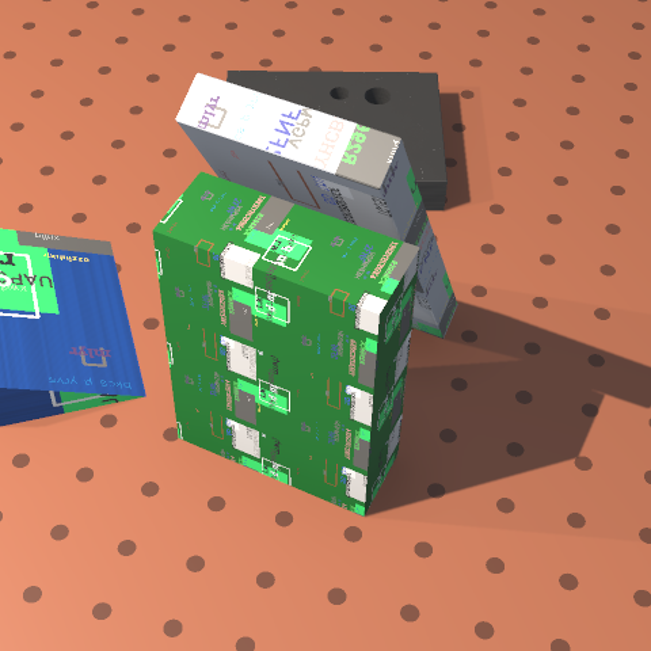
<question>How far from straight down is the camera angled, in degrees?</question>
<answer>41 degrees</answer>
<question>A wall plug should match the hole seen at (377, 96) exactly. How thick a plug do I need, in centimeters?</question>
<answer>1.6 centimeters</answer>
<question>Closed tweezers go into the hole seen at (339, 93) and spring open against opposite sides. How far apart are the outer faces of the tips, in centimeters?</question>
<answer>1.2 centimeters</answer>
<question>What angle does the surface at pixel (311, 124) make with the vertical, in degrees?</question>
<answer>62 degrees</answer>
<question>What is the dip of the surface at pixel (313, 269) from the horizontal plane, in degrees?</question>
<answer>0 degrees</answer>
